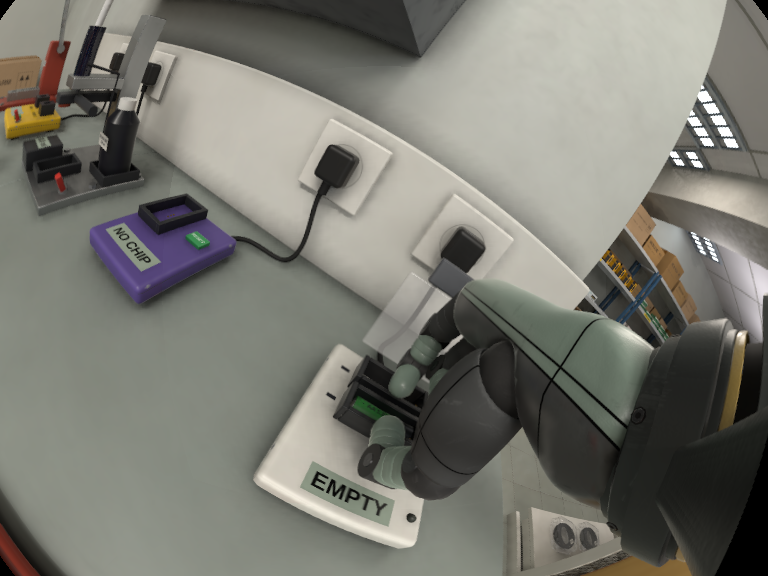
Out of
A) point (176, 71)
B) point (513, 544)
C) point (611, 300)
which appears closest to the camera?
point (176, 71)

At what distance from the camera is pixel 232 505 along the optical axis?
112mm

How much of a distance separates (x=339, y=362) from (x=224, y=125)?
1.144 feet

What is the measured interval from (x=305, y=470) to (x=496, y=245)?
0.892ft

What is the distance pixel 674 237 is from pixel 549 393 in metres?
4.486

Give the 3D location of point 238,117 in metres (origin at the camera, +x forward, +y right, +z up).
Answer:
(0.294, -0.194, 0.227)

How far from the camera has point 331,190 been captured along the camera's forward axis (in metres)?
0.303

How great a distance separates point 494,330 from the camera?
9.8cm

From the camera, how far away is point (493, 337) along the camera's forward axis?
98 mm

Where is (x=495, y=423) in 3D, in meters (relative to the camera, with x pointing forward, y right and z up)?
(0.079, 0.036, -0.044)

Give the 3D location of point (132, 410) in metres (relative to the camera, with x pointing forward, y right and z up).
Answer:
(0.113, -0.156, -0.076)

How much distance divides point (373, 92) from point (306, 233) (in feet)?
0.674

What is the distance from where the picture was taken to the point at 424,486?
0.093 meters

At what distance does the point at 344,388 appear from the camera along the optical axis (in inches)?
7.99

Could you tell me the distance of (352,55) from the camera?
28.7 centimetres

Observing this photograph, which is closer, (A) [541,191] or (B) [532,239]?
(B) [532,239]

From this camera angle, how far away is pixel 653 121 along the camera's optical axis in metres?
0.216

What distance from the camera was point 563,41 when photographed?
0.701 feet

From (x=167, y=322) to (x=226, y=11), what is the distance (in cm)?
53.3

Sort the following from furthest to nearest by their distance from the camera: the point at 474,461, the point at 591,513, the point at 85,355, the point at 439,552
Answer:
the point at 591,513
the point at 439,552
the point at 85,355
the point at 474,461

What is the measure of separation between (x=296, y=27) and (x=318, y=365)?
46.0cm

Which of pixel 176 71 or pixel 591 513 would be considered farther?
pixel 591 513

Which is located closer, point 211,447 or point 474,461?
point 474,461
